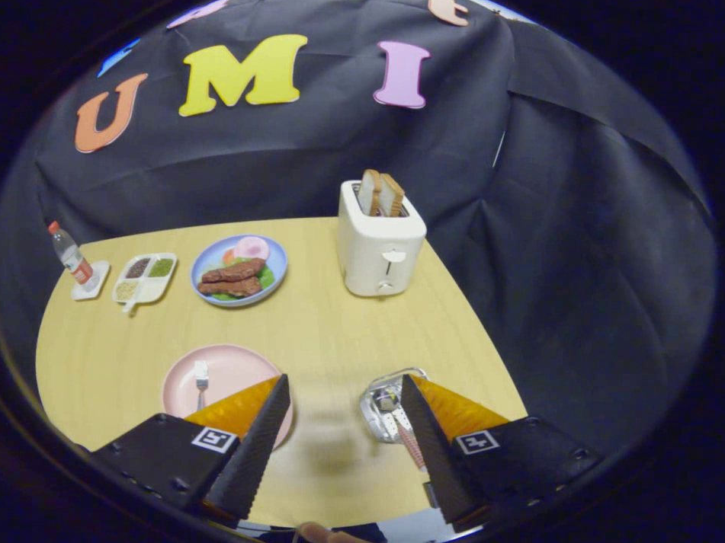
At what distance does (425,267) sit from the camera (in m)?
0.561

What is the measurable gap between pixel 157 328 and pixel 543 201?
1031 mm

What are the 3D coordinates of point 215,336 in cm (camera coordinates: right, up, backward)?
(-24.7, -12.6, -34.5)

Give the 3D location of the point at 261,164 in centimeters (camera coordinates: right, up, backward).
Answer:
(-27.6, 34.3, -57.7)

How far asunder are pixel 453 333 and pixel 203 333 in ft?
1.490

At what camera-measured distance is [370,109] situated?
1.760 feet

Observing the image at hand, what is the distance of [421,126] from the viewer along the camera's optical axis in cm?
60.3

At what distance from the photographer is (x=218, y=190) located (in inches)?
22.95

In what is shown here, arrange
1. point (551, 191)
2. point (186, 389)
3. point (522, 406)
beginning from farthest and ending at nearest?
point (551, 191) > point (522, 406) > point (186, 389)

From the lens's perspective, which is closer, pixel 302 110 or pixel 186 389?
pixel 186 389

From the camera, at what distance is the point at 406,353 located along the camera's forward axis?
0.383 meters

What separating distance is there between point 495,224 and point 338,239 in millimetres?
605

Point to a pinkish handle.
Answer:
(412, 445)

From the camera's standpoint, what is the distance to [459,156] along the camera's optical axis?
0.693 meters

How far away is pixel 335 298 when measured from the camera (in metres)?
0.456

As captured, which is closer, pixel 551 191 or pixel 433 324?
pixel 433 324

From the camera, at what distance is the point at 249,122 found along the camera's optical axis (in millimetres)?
478

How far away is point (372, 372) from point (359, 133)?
672 millimetres
